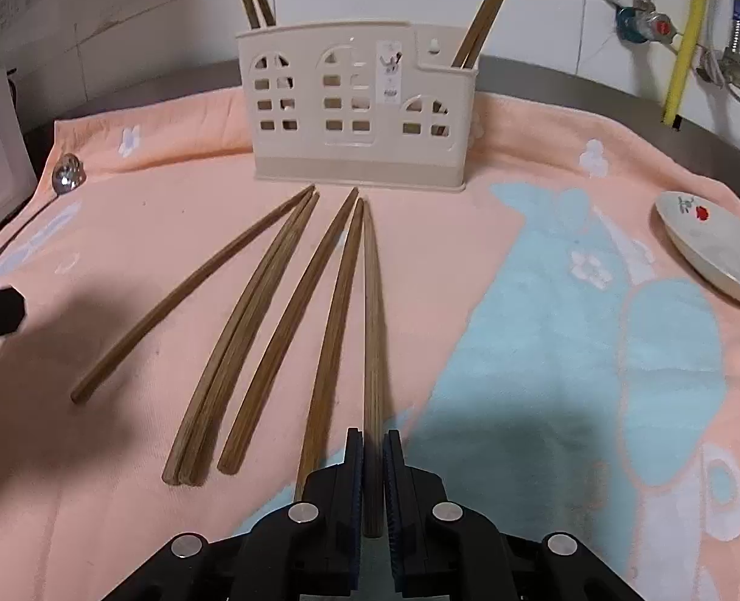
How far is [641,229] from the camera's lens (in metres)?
0.28

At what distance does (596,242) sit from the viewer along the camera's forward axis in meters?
0.25

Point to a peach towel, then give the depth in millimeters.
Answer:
(174, 225), 267 millimeters

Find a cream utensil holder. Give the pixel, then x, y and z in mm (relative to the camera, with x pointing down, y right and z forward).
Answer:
[357, 116], at (-145, -9, 269)

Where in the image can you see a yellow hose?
(692,25)

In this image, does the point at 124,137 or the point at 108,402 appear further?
the point at 124,137

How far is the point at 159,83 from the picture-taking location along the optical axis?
1.174ft

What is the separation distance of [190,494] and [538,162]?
409mm

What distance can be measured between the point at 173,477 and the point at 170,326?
3.55 inches

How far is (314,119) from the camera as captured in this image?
278mm

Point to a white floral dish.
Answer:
[728, 256]

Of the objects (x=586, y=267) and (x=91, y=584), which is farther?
(x=586, y=267)

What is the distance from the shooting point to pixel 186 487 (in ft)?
0.38

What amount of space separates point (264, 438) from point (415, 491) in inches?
3.00

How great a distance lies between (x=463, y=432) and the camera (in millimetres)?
137

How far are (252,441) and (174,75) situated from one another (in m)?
0.45

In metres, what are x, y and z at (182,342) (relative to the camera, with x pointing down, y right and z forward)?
(0.019, -0.095, 0.172)

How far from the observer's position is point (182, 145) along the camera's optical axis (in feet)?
1.24

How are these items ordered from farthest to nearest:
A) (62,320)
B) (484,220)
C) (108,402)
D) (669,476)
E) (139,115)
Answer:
(139,115)
(484,220)
(62,320)
(108,402)
(669,476)

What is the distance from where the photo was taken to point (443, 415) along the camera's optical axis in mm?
143

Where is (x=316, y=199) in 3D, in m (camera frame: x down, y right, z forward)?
(-0.079, -0.042, 0.284)
